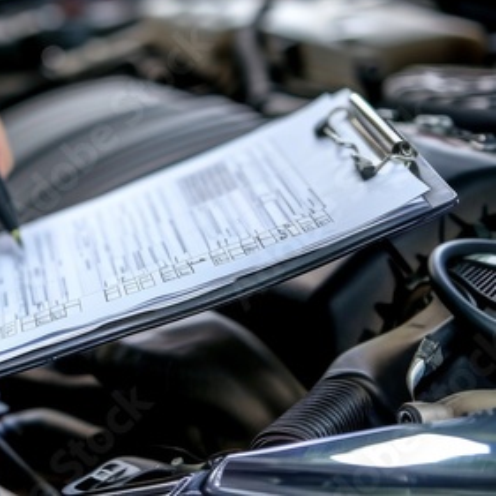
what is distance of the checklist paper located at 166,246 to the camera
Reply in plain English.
Seen from the camera, the checklist paper located at 166,246 lies at a depth of 91.6 cm.

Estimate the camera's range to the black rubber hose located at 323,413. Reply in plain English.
Looking through the camera, the black rubber hose located at 323,413 is about 84.9 cm away.

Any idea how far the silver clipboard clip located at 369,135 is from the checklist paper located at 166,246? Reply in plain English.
The 3D distance between the silver clipboard clip located at 369,135 and the checklist paper located at 166,246 comes to 11.3 cm.

